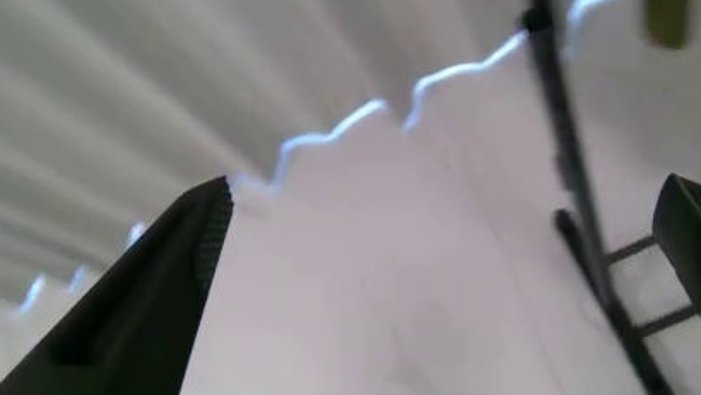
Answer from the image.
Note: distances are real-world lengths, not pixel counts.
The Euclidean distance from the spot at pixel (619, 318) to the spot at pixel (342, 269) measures five hundred ninety-four millimetres.
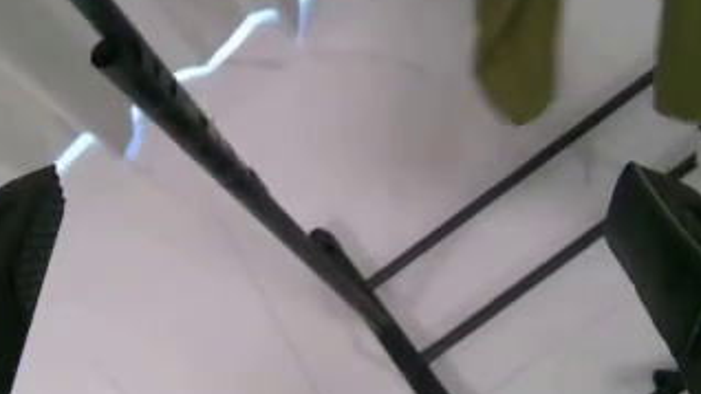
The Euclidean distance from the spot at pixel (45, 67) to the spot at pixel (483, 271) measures eight hundred twelve millimetres.
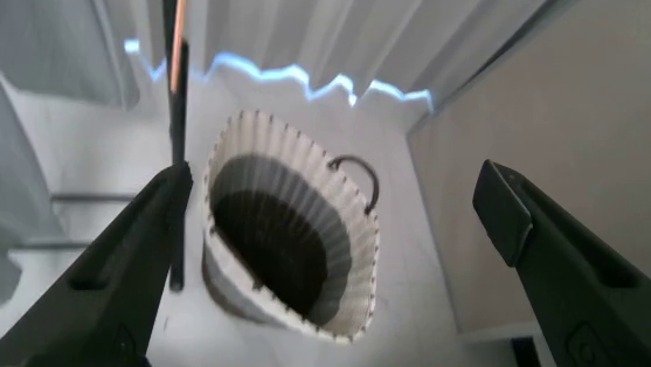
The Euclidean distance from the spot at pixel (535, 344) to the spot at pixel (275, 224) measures nine hundred fifty millimetres.
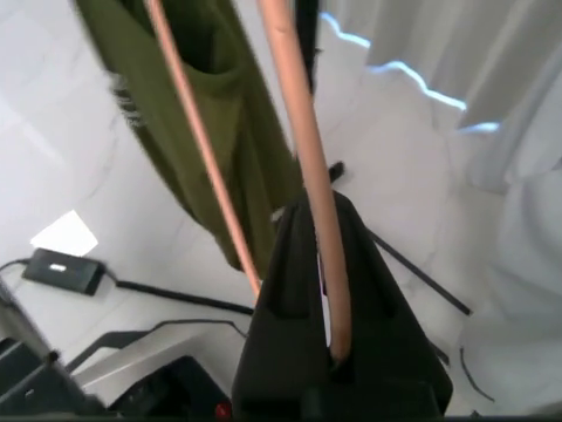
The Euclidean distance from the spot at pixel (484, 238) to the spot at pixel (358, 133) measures five hundred twenty-seven millimetres.
